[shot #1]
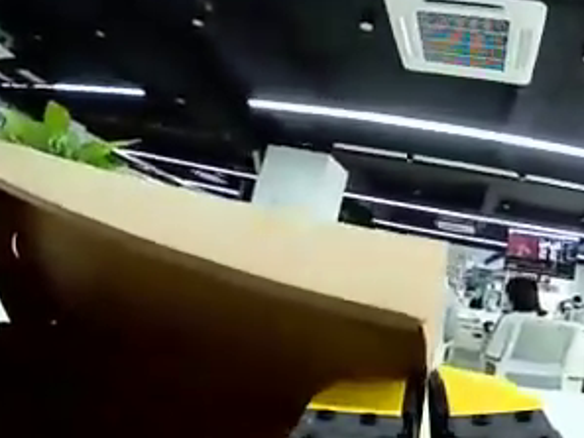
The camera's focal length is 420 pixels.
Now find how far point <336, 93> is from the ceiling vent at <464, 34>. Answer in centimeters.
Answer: 158
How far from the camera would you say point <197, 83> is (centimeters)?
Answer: 418
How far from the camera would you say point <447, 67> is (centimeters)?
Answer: 272
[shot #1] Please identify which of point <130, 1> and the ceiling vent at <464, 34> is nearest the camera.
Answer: ceiling vent at <464, 34>
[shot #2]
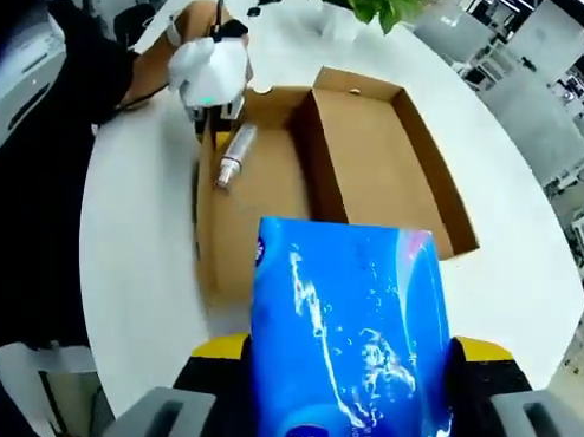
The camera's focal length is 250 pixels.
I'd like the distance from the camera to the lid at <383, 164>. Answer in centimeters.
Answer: 31
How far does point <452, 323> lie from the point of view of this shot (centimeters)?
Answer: 30
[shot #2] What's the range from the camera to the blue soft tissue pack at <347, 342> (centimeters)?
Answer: 8
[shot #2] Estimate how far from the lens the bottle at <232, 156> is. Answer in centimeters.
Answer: 35
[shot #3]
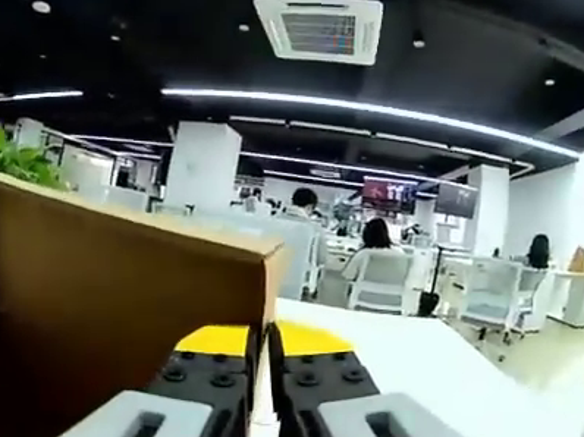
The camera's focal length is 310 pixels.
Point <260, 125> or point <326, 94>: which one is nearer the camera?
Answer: point <326, 94>
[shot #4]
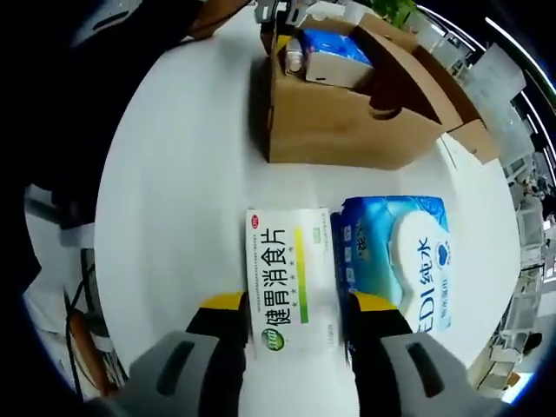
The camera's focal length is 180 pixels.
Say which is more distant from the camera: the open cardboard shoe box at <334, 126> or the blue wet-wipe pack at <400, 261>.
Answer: open cardboard shoe box
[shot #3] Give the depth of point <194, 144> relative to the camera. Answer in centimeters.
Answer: 445
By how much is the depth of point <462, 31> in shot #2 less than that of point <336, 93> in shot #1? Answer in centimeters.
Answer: 274
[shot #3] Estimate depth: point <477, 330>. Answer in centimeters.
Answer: 258
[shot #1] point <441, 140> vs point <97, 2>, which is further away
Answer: point <441, 140>
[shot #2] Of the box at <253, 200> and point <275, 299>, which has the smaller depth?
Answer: point <275, 299>
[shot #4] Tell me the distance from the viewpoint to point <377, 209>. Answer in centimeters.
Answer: 12
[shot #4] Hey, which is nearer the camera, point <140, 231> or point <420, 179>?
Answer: point <140, 231>
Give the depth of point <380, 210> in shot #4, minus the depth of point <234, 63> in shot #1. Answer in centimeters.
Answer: -357
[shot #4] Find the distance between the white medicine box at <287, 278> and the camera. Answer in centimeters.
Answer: 12
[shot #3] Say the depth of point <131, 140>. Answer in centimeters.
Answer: 405
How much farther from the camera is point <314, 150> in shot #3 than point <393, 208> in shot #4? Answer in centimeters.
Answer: 454
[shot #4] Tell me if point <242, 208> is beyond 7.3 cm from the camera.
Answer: Yes.
